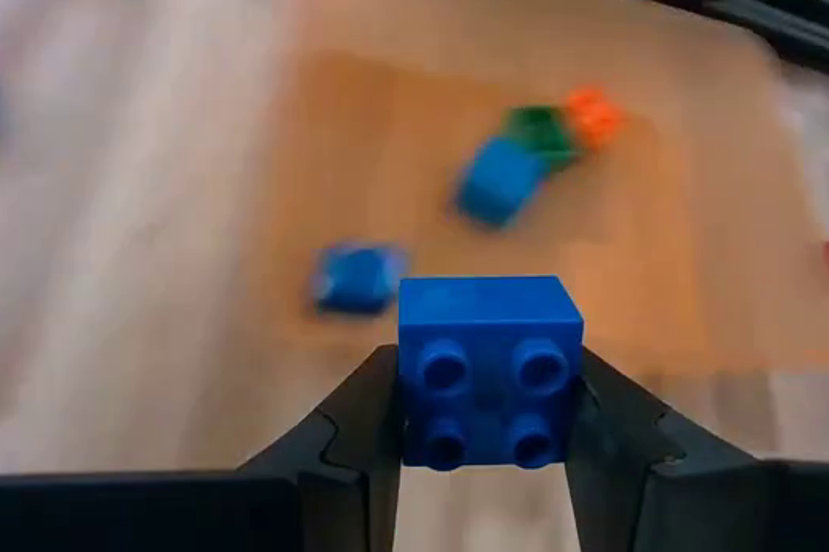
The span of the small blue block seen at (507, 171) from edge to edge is 0.034 m.
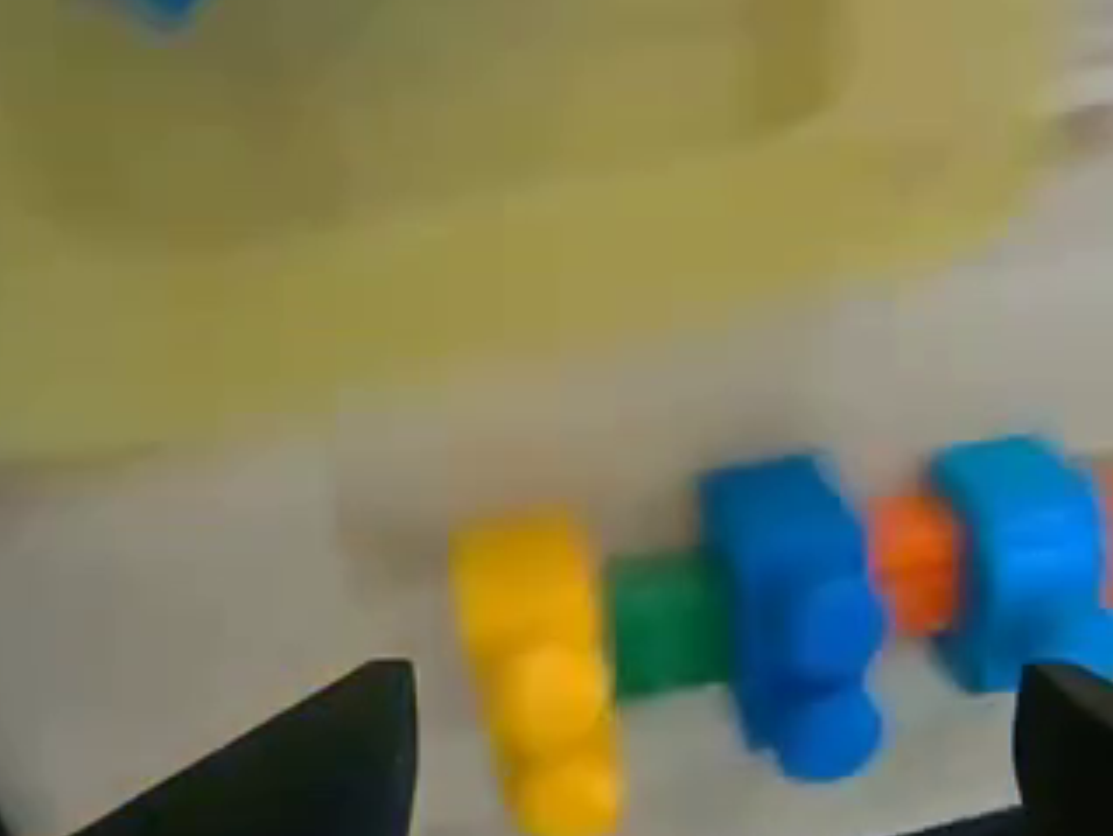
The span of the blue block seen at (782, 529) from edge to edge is 0.033 m.
